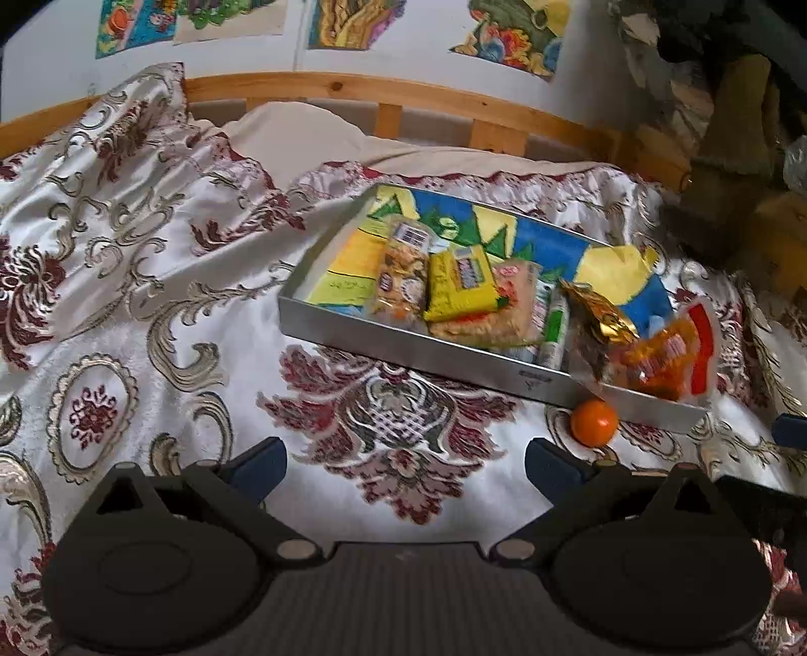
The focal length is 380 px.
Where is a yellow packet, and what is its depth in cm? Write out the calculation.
Pixel: (460, 276)
Edge pixels: (429, 288), (493, 276)
Span in pixels = √((493 - 429)² + (288 - 276)²) = 65 px
Real span ≈ 5.0 cm
Distance = focal length · real span / span in pixels = 380 · 5.0 / 65 = 29.2 cm
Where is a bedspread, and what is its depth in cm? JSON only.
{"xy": [150, 247], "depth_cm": 27.8}
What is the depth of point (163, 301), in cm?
24.1
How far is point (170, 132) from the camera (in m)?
0.43
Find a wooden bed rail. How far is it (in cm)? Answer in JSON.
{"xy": [503, 126], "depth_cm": 64.2}
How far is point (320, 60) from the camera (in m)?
0.58
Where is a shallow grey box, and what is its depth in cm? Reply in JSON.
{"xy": [306, 322], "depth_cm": 25.9}
